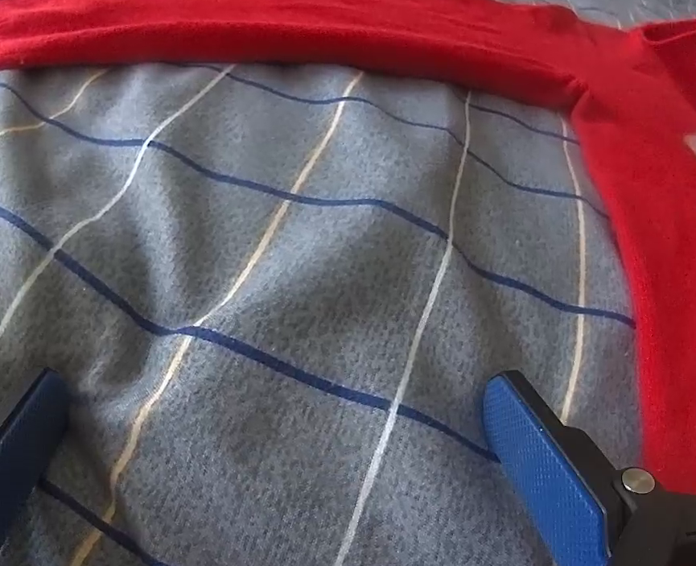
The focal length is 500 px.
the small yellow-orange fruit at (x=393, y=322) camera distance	not visible
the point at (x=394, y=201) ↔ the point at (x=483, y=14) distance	20.4 cm
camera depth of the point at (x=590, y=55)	28.2 cm
